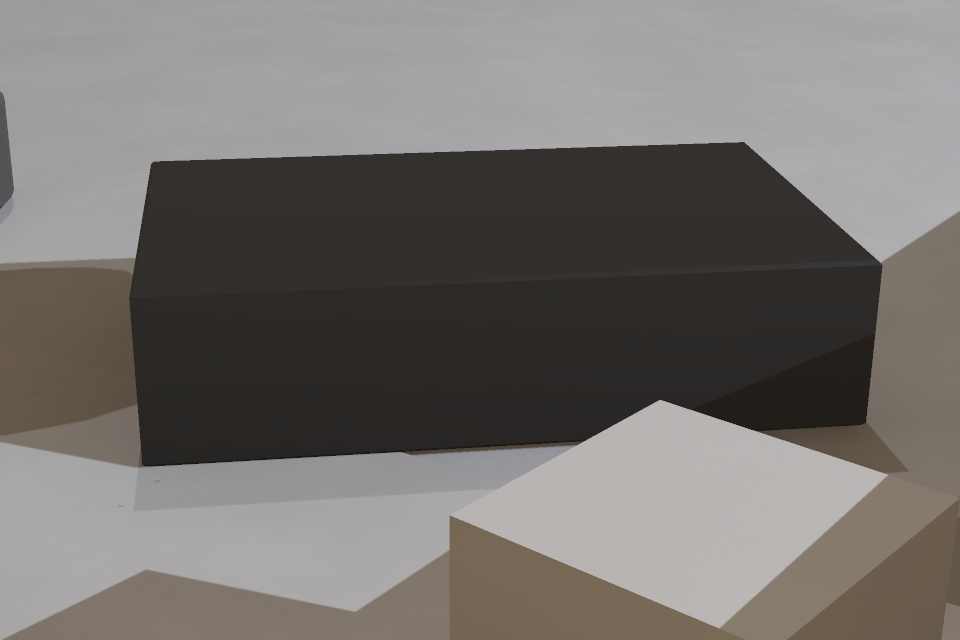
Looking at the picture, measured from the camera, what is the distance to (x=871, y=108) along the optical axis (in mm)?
581

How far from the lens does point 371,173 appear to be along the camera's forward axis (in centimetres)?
36.7

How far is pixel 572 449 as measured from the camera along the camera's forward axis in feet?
0.70

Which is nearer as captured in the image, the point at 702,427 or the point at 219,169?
the point at 702,427

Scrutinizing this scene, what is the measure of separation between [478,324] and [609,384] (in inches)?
1.16

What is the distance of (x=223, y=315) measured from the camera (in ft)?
0.97

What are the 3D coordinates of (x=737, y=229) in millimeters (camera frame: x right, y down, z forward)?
(53, -19, 331)

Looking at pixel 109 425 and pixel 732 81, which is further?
pixel 732 81

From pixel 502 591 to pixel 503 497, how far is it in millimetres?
13

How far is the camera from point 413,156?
1.248ft

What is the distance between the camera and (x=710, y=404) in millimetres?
319

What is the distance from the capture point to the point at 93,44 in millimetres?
675

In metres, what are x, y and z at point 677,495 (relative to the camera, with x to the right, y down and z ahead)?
(0.025, 0.022, 0.201)

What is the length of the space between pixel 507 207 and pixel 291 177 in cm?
5.3

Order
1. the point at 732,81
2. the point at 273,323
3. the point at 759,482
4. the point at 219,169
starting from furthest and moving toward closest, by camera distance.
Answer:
the point at 732,81 > the point at 219,169 > the point at 273,323 > the point at 759,482

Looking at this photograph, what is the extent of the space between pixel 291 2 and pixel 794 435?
0.50 m

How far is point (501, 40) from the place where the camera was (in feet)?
2.26
